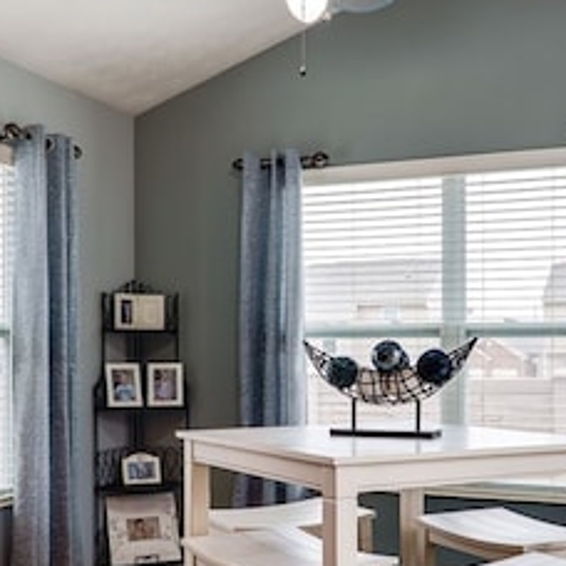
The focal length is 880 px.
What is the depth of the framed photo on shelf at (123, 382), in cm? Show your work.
Endpoints: (123, 361), (123, 409)
Physical size ≈ 22.9 cm
Apparent size = 409 − 361 = 48 px
Depth = focal length × physical size / apparent size = 880 × 22.9 / 48 = 419.8 cm
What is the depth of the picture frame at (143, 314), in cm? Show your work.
Endpoints: (112, 311), (167, 311)
Physical size ≈ 27.0 cm
Apparent size = 167 − 112 = 55 px
Depth = focal length × physical size / apparent size = 880 × 27.0 / 55 = 432.0 cm
